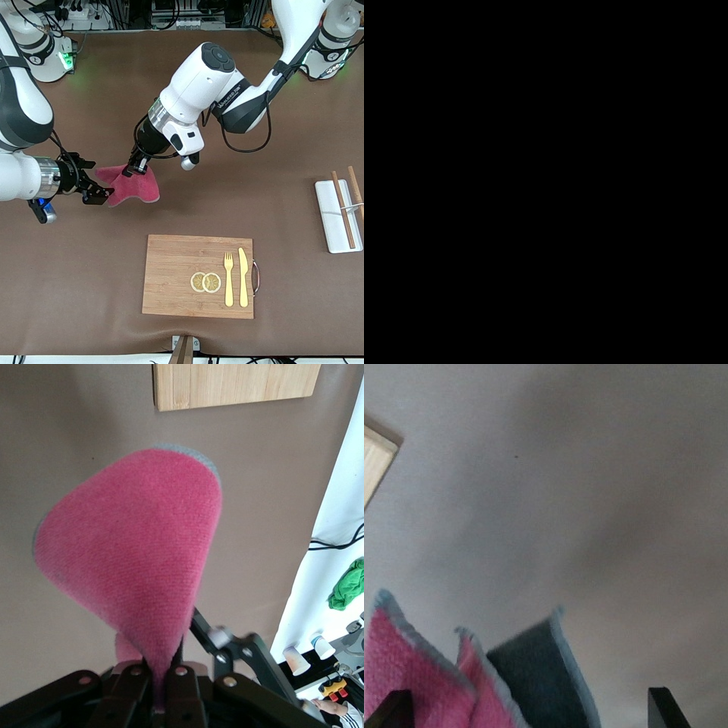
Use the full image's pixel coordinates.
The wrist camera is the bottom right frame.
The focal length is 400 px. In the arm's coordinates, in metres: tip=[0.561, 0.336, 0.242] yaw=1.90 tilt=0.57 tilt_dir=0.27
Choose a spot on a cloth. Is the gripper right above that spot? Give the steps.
Cloth: at (489, 722)
Going straight down, the gripper lands at: (532, 693)
Gap right in the image ≈ -0.016 m
Gap up in the image ≈ -0.001 m
Image right, in the arm's axes = (cos(yaw), sin(yaw)) = (cos(1.90), sin(1.90)) = (-0.323, 0.946)
Image up, in the arm's axes = (-sin(yaw), cos(yaw)) = (-0.946, -0.323)
Move = gap right × image right + gap up × image up = -0.016 × (-0.323, 0.946) + (-0.001) × (-0.946, -0.323) = (0.006, -0.015) m
New position = tip + move = (0.561, 0.336) + (0.006, -0.015) = (0.567, 0.321) m
Distance to move = √(0.006² + (-0.015)²) = 0.016 m
Lined up (within 0.02 m)? 0.016 < 0.02, so yes
